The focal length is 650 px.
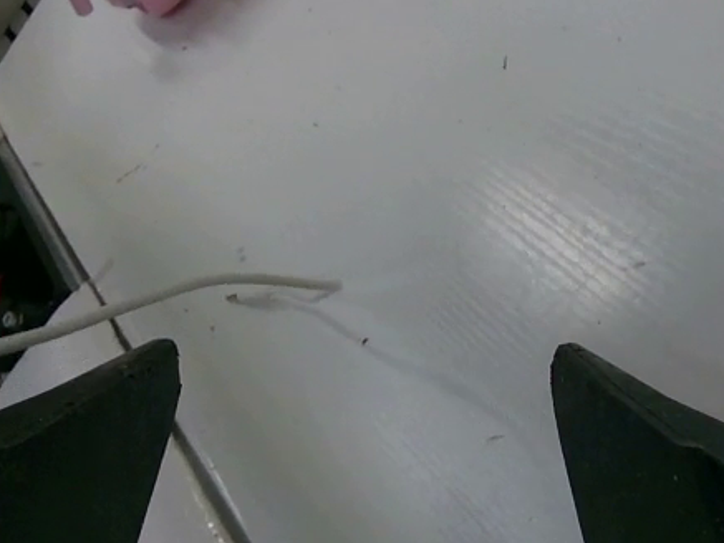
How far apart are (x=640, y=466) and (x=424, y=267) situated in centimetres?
17.7

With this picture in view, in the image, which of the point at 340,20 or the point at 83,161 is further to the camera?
the point at 83,161

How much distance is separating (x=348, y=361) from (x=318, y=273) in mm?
46

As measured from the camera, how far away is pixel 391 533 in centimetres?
24.4

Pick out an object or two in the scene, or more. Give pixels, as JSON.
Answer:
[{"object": "white cable", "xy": [173, 292]}]

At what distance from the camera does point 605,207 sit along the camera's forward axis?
0.765ft

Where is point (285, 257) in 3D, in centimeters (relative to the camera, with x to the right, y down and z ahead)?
(-3.7, -0.7, 31.6)

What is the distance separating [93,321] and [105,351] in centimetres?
2.1

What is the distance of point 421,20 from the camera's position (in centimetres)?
31.1

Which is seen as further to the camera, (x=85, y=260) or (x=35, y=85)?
(x=35, y=85)

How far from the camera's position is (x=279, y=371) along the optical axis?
298mm

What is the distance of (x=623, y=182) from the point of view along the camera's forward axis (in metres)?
0.23

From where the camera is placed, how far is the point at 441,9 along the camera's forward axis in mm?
306

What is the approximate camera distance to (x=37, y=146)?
494mm

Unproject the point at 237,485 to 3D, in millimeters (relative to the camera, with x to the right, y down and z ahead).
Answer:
(-55, 96, 292)

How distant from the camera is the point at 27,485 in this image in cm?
9.0

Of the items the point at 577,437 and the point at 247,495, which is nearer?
the point at 577,437

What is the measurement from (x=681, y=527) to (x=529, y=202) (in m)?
0.18
